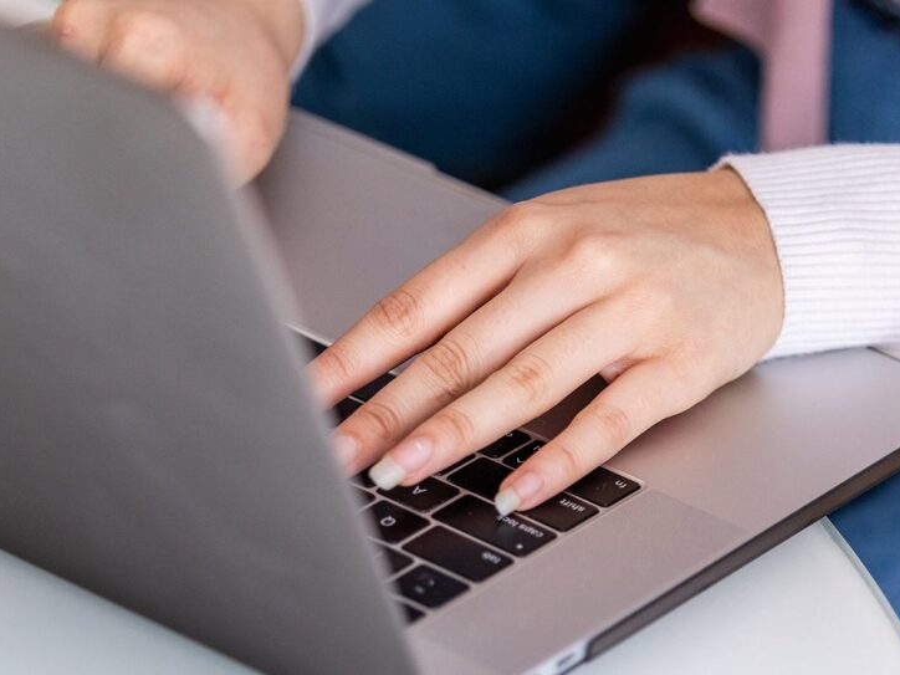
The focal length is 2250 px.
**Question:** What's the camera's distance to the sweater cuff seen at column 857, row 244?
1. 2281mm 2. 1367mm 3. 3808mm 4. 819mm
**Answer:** 4

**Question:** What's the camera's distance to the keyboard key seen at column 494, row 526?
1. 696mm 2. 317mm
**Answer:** 1

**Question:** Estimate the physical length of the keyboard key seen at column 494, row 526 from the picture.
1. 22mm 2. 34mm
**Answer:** 2

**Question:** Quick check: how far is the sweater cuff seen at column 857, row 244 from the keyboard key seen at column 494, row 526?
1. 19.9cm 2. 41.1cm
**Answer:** 1

